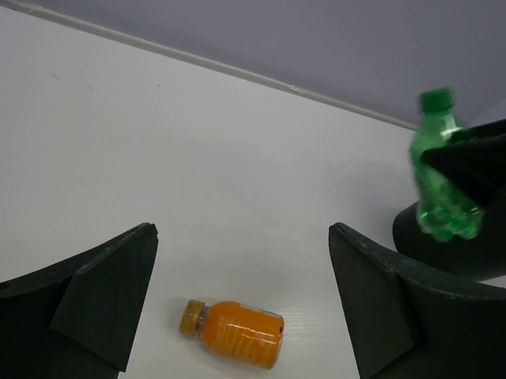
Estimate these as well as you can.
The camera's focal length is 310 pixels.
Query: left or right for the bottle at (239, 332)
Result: Left.
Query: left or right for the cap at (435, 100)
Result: Right.
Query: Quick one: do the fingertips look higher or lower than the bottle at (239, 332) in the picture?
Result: Higher.
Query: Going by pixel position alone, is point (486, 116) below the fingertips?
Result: No.
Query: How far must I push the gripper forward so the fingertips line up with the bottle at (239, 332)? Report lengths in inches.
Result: 0.6 inches.
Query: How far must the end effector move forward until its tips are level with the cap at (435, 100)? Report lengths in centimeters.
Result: 16.9 centimeters.
